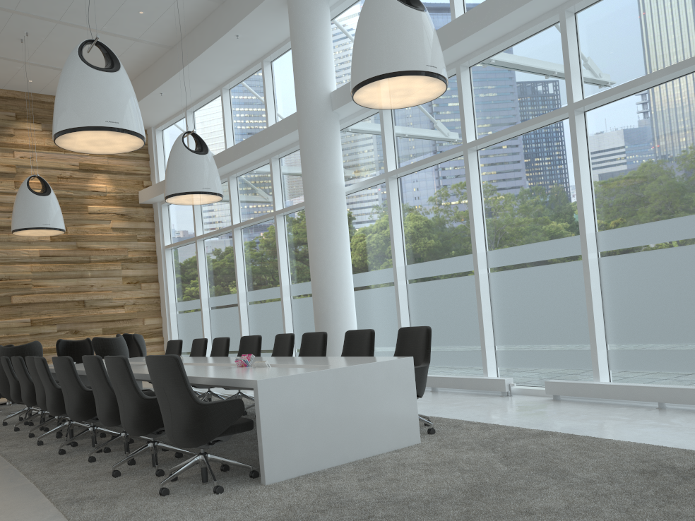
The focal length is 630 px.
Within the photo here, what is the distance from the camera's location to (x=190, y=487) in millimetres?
4357

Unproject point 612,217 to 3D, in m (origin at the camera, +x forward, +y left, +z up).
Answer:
(6.64, -2.80, 0.46)

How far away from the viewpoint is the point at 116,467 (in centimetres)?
522

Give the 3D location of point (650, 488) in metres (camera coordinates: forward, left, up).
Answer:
(3.44, -1.70, -1.28)

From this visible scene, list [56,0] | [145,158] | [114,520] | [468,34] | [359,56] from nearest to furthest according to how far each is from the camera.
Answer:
[114,520], [359,56], [468,34], [56,0], [145,158]

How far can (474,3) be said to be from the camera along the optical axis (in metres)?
8.23

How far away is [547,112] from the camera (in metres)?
7.32

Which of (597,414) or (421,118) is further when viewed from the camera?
(421,118)

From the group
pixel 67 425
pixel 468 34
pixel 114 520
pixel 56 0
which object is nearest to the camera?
pixel 114 520

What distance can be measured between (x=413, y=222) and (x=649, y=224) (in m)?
3.57

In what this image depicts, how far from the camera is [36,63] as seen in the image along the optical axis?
1289 centimetres

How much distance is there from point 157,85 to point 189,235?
341cm

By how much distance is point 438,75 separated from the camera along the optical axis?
18.0ft

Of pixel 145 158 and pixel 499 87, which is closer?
pixel 499 87

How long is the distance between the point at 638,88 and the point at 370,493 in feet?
15.9

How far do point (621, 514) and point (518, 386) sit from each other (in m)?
4.62

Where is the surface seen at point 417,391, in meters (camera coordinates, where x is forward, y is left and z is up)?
(5.53, -0.62, -1.17)

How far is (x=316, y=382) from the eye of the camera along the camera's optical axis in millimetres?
4591

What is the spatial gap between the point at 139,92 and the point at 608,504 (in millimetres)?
13122

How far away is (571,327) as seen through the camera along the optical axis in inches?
278

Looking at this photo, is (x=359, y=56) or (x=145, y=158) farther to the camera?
(x=145, y=158)

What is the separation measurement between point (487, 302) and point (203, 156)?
4682 mm

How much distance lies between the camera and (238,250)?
13069 mm
